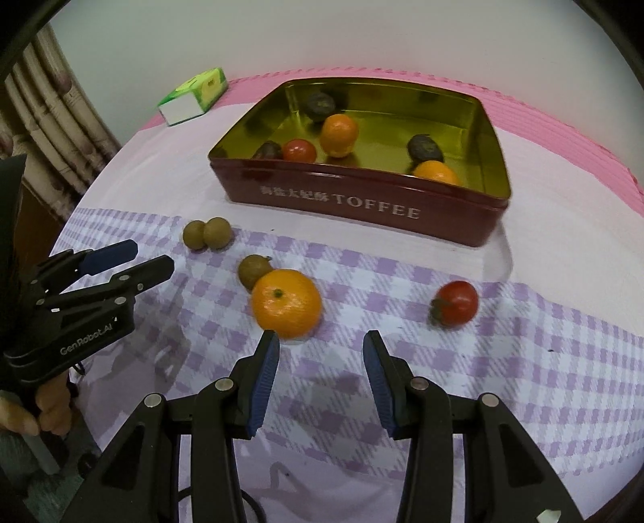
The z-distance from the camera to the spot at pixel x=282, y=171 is 16.2 centimetres.
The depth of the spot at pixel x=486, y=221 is 13.3 centimetres.
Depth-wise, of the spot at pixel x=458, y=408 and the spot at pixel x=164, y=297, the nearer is the spot at pixel x=458, y=408.
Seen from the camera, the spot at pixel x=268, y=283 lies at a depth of 13.6 centimetres.
